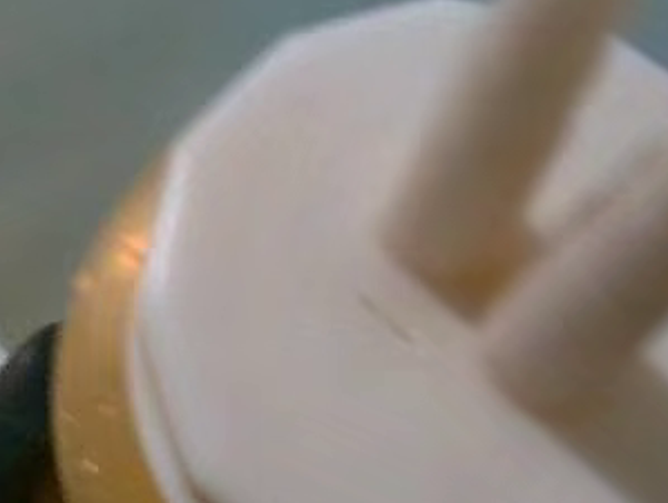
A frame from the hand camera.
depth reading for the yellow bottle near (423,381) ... 5.9 cm.
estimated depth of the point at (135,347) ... 6.0 cm.
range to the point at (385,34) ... 6.8 cm.
